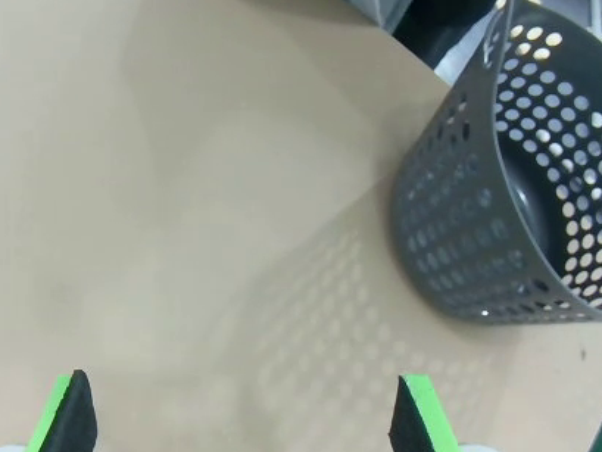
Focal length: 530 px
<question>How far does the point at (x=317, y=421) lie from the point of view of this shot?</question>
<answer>430 mm</answer>
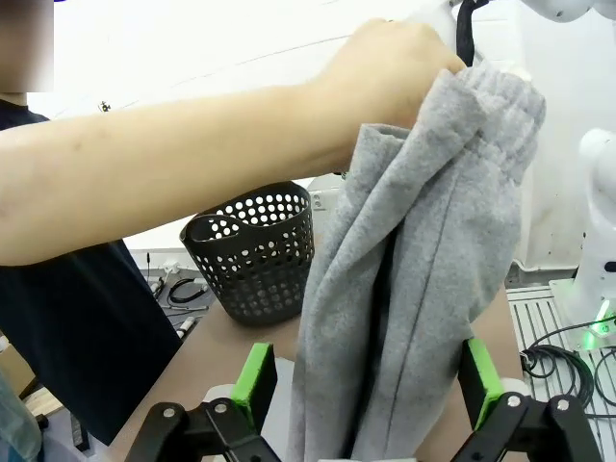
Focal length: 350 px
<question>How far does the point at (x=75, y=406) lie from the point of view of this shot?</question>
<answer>436 mm</answer>
